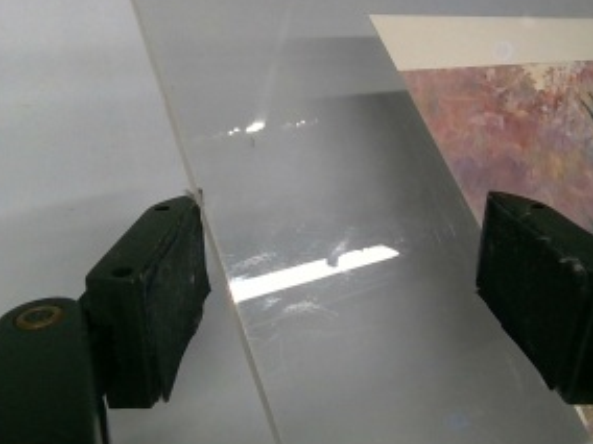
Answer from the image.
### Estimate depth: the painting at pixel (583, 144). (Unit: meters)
~0.147 meters

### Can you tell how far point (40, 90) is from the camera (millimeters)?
~124 millimeters

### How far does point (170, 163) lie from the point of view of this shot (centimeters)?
~13.2 centimeters

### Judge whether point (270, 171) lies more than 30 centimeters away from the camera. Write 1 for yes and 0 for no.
0

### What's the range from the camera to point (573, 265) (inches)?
~2.7 inches

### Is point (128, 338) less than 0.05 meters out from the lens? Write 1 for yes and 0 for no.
0

